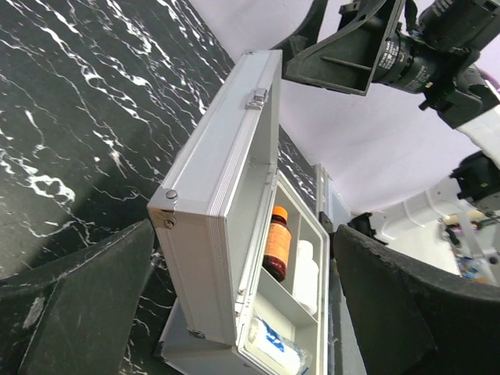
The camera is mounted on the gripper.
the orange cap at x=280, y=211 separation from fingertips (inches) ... 10
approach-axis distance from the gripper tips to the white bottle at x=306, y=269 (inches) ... 4
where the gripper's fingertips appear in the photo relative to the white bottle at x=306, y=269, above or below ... above
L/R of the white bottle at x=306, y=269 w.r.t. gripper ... right
